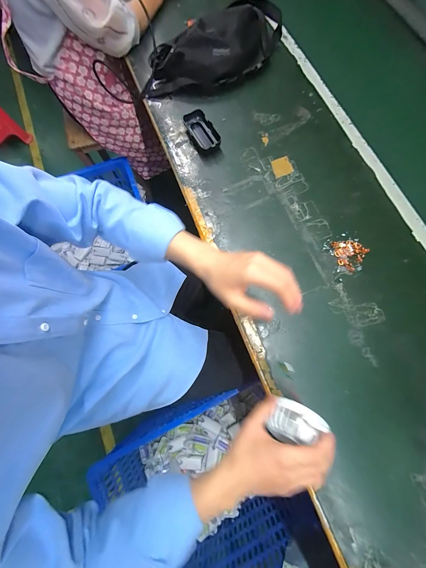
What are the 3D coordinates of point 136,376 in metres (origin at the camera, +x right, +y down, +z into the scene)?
(-0.155, 0.188, 0.472)

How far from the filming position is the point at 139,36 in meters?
0.59

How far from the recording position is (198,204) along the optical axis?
1.695ft

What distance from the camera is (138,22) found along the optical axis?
57.7 cm

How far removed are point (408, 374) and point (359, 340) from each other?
9.5 cm

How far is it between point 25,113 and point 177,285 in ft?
5.17

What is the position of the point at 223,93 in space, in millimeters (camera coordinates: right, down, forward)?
(26, -458, 561)

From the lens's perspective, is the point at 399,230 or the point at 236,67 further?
the point at 236,67

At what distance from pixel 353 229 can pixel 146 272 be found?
481 mm

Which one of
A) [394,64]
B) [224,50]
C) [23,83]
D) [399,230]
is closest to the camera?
[399,230]

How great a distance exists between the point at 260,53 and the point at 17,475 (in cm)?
88.8

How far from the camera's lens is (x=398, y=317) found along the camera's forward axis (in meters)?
0.44

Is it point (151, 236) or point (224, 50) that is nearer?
point (151, 236)

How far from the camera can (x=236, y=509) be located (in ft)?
2.80

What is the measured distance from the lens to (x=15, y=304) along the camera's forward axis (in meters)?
0.27

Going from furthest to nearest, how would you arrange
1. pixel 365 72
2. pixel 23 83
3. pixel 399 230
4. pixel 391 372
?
1. pixel 23 83
2. pixel 365 72
3. pixel 399 230
4. pixel 391 372

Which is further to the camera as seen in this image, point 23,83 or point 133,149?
point 23,83

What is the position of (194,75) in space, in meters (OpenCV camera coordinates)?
(-0.044, -0.500, 0.559)

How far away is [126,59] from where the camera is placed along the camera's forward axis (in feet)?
1.95

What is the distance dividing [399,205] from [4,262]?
694 mm

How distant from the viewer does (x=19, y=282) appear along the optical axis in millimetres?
287

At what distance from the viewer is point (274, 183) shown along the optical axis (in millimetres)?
522

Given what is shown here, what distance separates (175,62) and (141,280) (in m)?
0.53
